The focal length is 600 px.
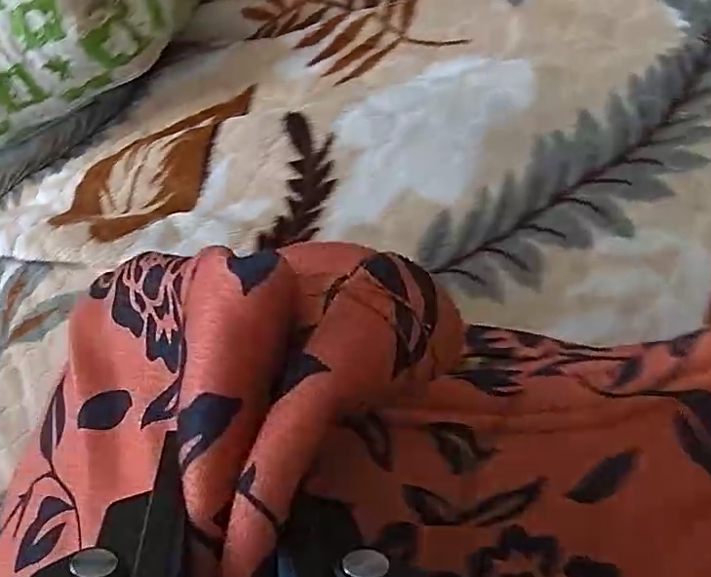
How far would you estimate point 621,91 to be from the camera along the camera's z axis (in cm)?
25.4

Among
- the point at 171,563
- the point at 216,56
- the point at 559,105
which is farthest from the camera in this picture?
the point at 216,56

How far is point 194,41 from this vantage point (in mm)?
431

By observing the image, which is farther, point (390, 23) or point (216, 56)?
point (216, 56)

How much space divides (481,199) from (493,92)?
5.9 cm

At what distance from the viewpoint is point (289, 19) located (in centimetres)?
39.8

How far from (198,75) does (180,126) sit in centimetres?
5.4

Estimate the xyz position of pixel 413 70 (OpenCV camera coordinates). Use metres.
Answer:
(0.036, -0.120, 0.317)

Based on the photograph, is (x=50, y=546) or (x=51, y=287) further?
(x=51, y=287)

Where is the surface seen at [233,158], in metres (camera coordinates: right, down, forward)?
(-0.069, -0.075, 0.335)

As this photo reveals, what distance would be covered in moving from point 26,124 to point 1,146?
46mm

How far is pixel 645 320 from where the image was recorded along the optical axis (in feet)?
0.695

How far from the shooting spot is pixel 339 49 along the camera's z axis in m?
0.360

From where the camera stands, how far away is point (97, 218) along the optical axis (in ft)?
1.153

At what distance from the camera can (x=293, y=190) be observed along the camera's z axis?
316mm

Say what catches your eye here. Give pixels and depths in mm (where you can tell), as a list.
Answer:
- orange floral garment [553, 480]
- leaf-print bedspread [553, 109]: 267 mm

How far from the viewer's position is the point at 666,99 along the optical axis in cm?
24.5
